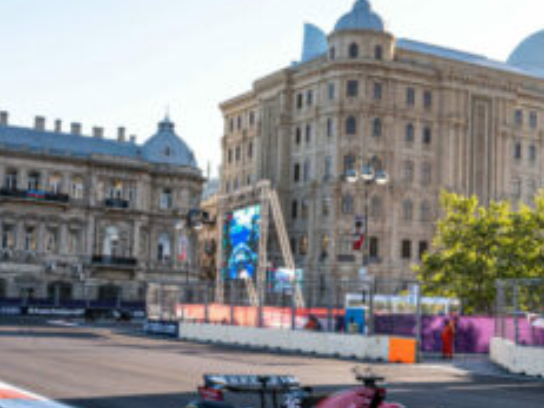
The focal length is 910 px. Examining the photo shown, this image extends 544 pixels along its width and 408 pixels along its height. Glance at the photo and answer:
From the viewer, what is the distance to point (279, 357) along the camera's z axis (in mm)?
30433

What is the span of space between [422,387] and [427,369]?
286 inches

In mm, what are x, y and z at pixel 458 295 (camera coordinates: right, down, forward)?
(11214, 5527, 54081)

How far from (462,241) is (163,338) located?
68.2 ft

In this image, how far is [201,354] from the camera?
97.0 ft

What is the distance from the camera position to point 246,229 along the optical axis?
1834 inches

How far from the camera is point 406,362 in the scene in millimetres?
30510

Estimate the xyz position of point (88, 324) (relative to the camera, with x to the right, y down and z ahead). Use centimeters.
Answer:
(-1175, 775, 5943)

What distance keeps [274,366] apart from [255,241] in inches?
836

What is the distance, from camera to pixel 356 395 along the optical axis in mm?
7950

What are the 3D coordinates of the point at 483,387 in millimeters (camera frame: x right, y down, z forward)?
(4896, 4236, 20683)

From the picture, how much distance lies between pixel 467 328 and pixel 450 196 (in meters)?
23.2

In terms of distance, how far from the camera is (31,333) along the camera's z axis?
39.7 meters

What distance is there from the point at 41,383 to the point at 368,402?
10.9 metres

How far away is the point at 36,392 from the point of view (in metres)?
15.7

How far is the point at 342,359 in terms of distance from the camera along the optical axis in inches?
1225

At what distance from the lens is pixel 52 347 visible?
1149 inches

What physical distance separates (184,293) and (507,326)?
18.6 meters
